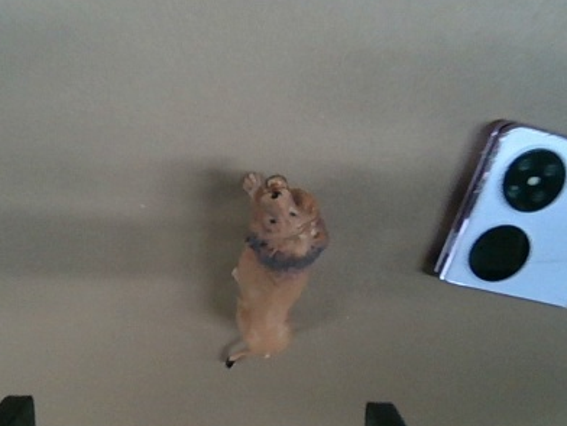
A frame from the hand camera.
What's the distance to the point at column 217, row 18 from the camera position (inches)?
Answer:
9.9 inches
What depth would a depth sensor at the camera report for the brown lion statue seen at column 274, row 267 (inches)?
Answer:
8.8 inches
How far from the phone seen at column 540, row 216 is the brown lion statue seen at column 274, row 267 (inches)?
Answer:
5.7 inches
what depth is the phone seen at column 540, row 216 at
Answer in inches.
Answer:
11.3 inches
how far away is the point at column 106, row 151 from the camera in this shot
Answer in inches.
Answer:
10.5 inches
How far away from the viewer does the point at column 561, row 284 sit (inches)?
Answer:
12.0 inches
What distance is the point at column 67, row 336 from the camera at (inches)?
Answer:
11.8 inches
